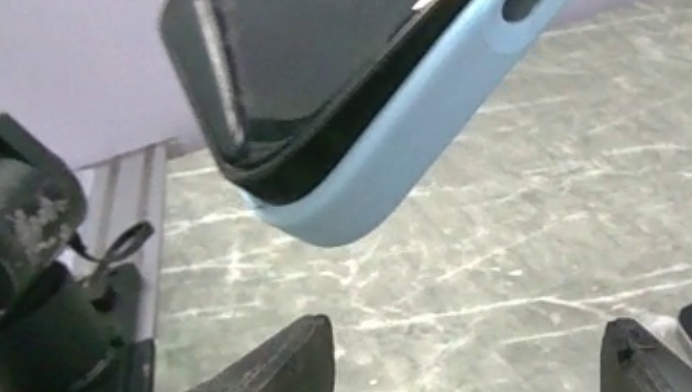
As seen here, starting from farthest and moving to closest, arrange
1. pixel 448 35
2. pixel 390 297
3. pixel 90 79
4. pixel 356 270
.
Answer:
pixel 90 79 → pixel 356 270 → pixel 390 297 → pixel 448 35

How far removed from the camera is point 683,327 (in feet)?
1.216

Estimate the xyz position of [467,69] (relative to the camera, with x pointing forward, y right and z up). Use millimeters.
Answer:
(106, 16, 16)

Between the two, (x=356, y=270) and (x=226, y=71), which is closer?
(x=226, y=71)

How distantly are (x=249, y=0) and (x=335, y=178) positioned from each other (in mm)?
42

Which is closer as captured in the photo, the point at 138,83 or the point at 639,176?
the point at 639,176

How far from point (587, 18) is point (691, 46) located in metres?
0.123

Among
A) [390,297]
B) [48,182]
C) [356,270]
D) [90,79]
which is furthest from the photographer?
[90,79]

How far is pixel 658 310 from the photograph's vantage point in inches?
15.57

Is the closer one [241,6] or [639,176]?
[241,6]

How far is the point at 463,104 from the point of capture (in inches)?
4.27

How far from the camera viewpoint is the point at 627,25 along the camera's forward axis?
2.262 feet

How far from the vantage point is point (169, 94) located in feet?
2.443

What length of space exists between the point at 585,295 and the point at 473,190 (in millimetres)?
140

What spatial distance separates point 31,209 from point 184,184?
258mm

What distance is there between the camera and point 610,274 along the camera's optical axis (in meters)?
0.431

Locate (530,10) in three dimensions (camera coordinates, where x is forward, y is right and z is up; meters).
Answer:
(0.106, 0.024, 0.024)

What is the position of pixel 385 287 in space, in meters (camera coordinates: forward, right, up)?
(0.489, 0.024, -0.054)

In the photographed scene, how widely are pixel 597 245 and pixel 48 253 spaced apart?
0.938ft

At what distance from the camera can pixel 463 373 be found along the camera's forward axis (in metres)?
0.407

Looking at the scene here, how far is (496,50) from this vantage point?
10.6 centimetres

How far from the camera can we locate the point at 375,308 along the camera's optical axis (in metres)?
0.475

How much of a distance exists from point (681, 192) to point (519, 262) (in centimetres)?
10.9
